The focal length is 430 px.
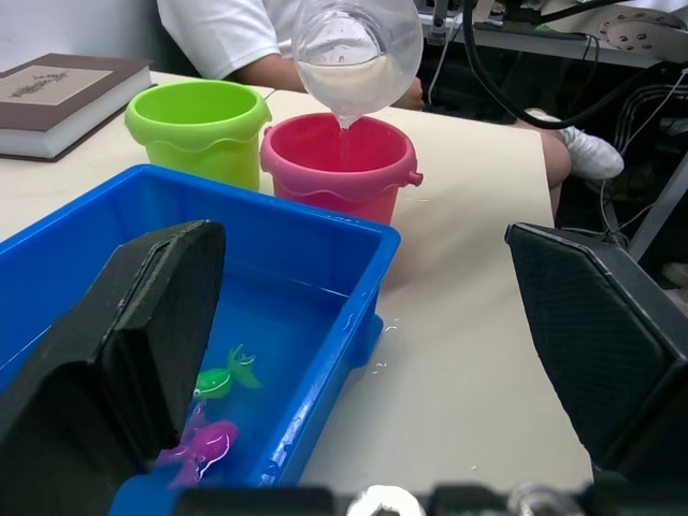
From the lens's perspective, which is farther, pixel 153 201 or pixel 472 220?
pixel 472 220

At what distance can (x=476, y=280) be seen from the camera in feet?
1.080

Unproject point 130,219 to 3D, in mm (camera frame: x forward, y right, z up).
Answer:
(285, -141, 24)

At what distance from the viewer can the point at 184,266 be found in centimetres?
6.9

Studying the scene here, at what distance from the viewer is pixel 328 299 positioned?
27.4 centimetres

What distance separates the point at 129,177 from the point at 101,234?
41mm

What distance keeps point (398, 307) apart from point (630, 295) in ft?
0.794

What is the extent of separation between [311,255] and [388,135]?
0.120 m

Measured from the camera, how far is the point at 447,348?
27.7cm

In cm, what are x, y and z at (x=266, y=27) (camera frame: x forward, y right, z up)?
(79.6, -14.0, 43.4)

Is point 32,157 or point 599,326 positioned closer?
point 599,326

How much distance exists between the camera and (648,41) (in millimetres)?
315

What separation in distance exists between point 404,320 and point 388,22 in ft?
0.665

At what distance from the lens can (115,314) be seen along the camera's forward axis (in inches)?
2.27

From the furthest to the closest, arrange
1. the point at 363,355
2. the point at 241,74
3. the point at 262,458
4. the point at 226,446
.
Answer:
the point at 241,74, the point at 363,355, the point at 226,446, the point at 262,458

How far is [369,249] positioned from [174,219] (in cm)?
14.4

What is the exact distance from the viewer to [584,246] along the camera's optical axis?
0.072 metres

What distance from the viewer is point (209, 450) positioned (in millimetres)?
191

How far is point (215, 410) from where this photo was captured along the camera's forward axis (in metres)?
0.215

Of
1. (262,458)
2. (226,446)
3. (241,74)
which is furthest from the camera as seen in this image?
(241,74)

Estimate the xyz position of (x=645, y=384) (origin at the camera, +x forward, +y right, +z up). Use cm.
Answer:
(5.8, 4.3, -1.8)

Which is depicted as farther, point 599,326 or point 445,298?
point 445,298
